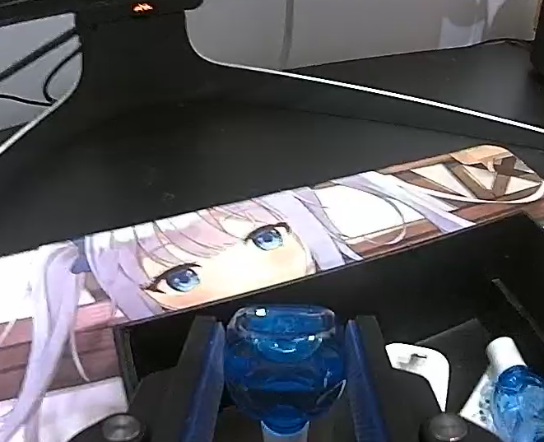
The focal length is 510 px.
From the lens, point x=351, y=174 is about 34.2 cm away.
With point x=411, y=137 set to zero depth, point x=365, y=64 sits at 10.5 cm.
The z-distance from the camera to point x=497, y=35 is 59.0 cm.
